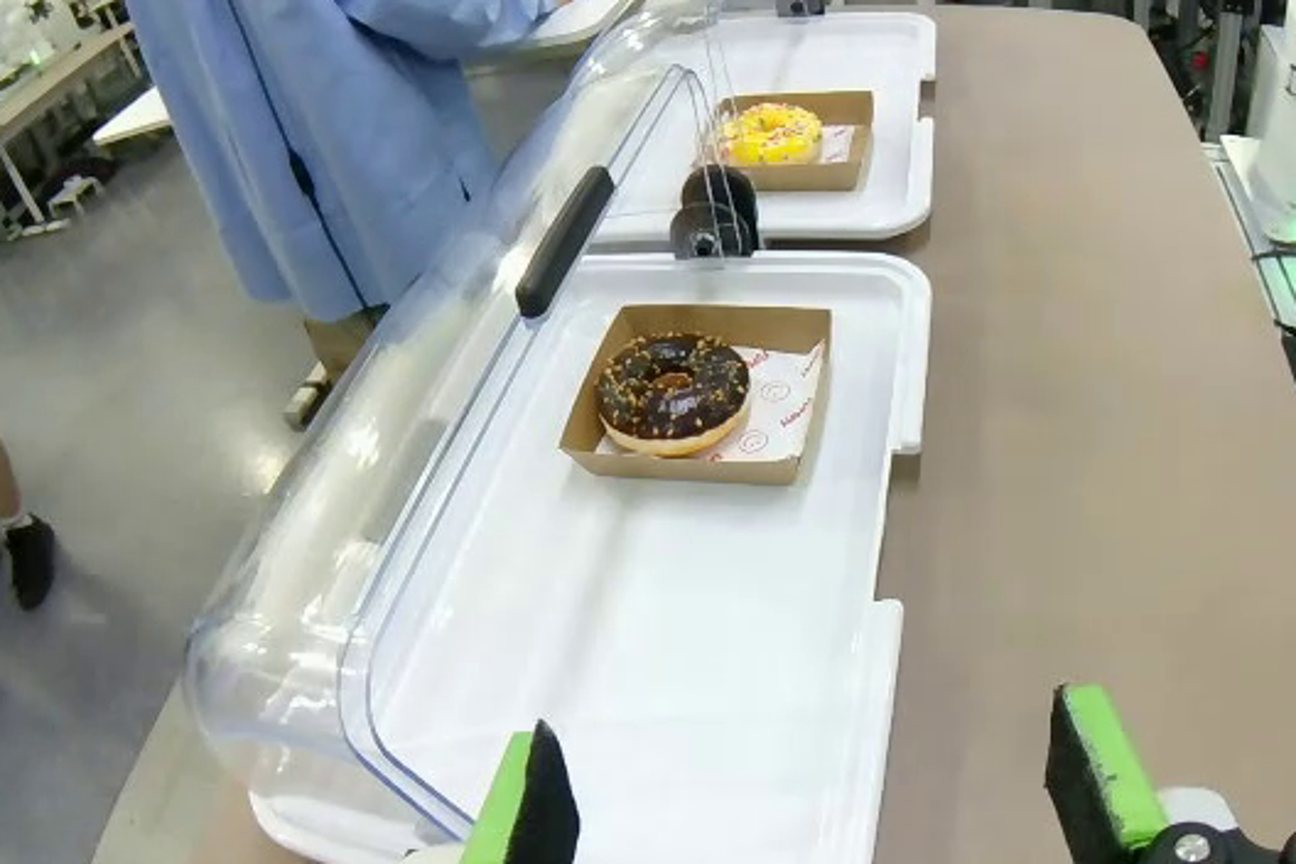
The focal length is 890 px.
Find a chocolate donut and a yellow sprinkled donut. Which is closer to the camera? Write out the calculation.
Chocolate donut: pixel (676, 389), depth ~ 52.5 cm
Yellow sprinkled donut: pixel (769, 136), depth ~ 71.5 cm
Comparison: 52.5 < 71.5
Closer to the camera: chocolate donut
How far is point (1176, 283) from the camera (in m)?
0.58
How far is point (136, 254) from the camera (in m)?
2.84
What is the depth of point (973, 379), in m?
0.54
